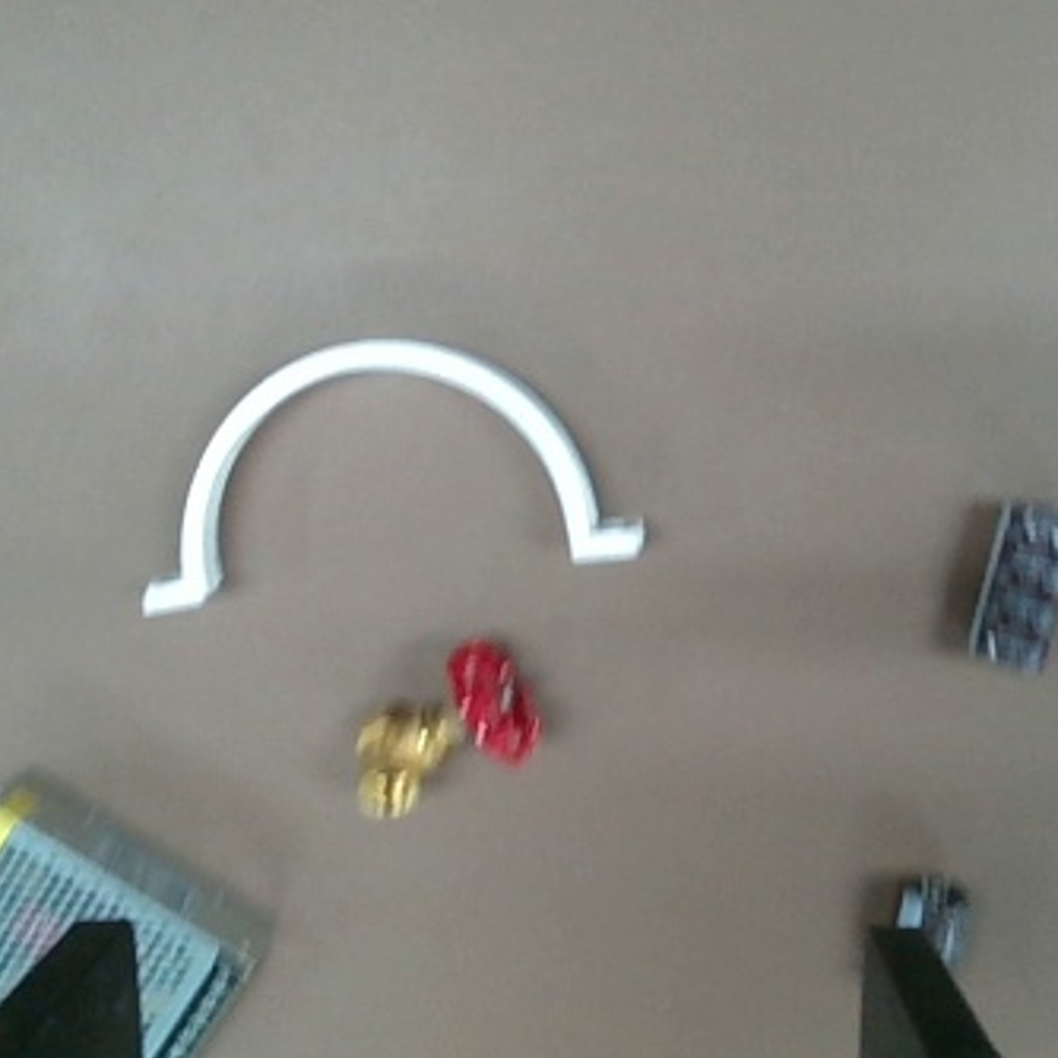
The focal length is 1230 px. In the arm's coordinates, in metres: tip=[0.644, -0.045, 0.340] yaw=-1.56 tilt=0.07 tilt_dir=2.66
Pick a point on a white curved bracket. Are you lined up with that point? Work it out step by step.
White curved bracket: at (600, 540)
Where the gripper would land: (579, 559)
Error right in the image ≈ 0.009 m
Error up in the image ≈ 0.011 m
Image right, in the arm's axes = (cos(yaw), sin(yaw)) = (cos(-1.56), sin(-1.56)) = (0.011, -1.000)
Image up, in the arm's axes = (-sin(yaw), cos(yaw)) = (1.000, 0.011)
Move = error right × image right + error up × image up = 0.009 × (0.011, -1.000) + 0.011 × (1.000, 0.011) = (0.011, -0.009) m
Target = tip + move = (0.644, -0.045) + (0.011, -0.009) = (0.655, -0.054) m
Distance to move = √(0.011² + (-0.009)²) = 0.014 m
Lined up (within 0.02 m)? 0.014 < 0.02, so yes
